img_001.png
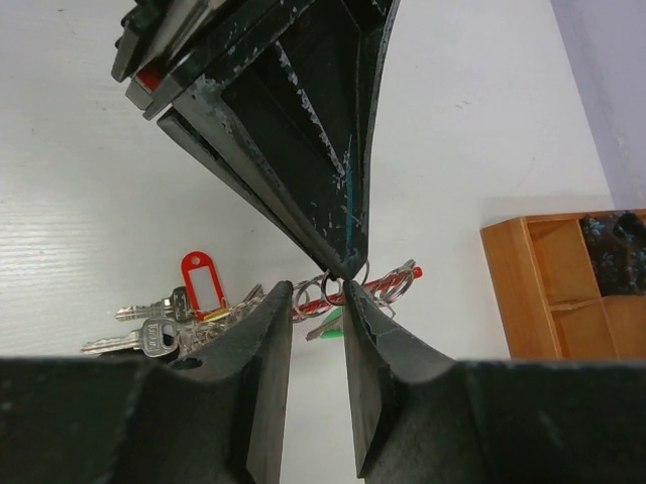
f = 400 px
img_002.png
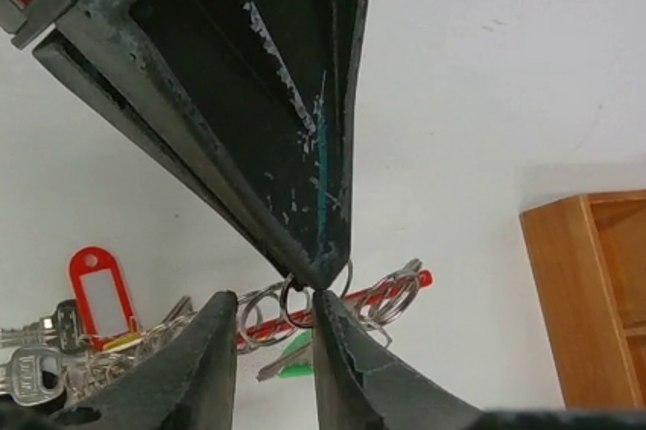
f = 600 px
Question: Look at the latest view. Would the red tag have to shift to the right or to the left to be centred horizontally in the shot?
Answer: right

